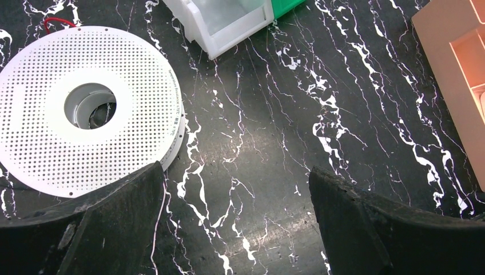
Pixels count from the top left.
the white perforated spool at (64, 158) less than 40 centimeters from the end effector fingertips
Yes.

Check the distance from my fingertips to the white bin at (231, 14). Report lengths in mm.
Approximately 332 millimeters.

